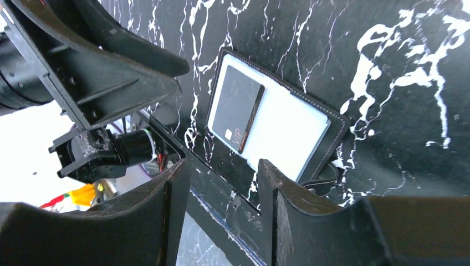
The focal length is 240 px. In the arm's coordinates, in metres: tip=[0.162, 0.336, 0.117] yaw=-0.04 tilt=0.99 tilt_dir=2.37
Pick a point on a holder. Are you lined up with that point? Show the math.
Holder: pixel (288, 130)
Spot straight below the gripper: (304, 136)
Gap right in the picture ~ -0.016 m
Gap up in the picture ~ 0.002 m
Picture right, in the arm's axes = (cos(yaw), sin(yaw)) = (cos(-0.04), sin(-0.04)) = (0.999, -0.040)
Picture up, in the arm's axes = (-sin(yaw), cos(yaw)) = (0.040, 0.999)
Move = gap right * picture right + gap up * picture up = -0.016 * (0.999, -0.040) + 0.002 * (0.040, 0.999) = (-0.016, 0.003) m
Target = tip + move = (0.162, 0.336) + (-0.016, 0.003) = (0.146, 0.339) m
Distance to move = sqrt((-0.016)**2 + 0.003**2) = 0.016 m
Lined up (within 0.02 m)? 0.016 < 0.02, so yes
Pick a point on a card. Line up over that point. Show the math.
Card: pixel (235, 111)
Spot straight below the gripper: (304, 136)
Gap right in the picture ~ -0.083 m
Gap up in the picture ~ 0.012 m
Picture right, in the arm's axes = (cos(yaw), sin(yaw)) = (cos(-0.04), sin(-0.04)) = (0.999, -0.040)
Picture up, in the arm's axes = (-sin(yaw), cos(yaw)) = (0.040, 0.999)
Move = gap right * picture right + gap up * picture up = -0.083 * (0.999, -0.040) + 0.012 * (0.040, 0.999) = (-0.082, 0.015) m
Target = tip + move = (0.162, 0.336) + (-0.082, 0.015) = (0.080, 0.351) m
Distance to move = sqrt((-0.082)**2 + 0.015**2) = 0.083 m
Lined up already (within 0.02 m)? 0.083 >= 0.02, so no
